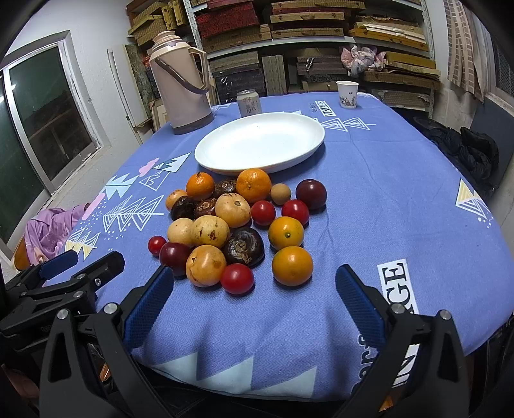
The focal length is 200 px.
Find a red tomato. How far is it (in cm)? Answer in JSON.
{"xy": [236, 280], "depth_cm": 17.0}
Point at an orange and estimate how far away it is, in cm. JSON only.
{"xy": [254, 183], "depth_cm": 25.0}
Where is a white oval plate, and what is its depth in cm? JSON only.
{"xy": [272, 142], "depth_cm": 38.8}
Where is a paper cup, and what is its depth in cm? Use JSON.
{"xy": [347, 89], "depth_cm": 46.0}
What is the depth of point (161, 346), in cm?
14.8
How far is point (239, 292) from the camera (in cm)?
17.1
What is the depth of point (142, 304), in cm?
7.2
